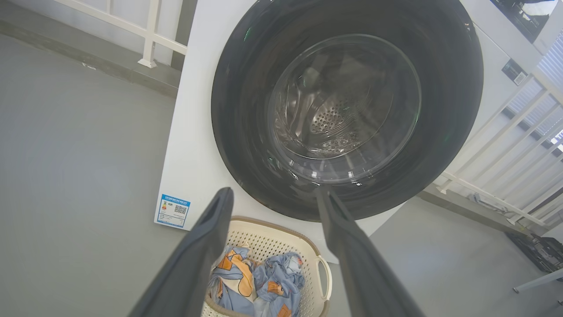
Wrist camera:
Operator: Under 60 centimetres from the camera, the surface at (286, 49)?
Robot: Yes
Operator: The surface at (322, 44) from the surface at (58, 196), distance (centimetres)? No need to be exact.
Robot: Somewhere around 68 centimetres.
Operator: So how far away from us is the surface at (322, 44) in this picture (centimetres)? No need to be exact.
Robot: 35 centimetres.
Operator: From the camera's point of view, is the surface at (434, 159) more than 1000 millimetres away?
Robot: No
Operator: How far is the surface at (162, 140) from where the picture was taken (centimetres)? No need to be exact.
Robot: I'd estimate 80 centimetres.
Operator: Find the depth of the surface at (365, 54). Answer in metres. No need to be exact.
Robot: It's about 0.37 metres away.
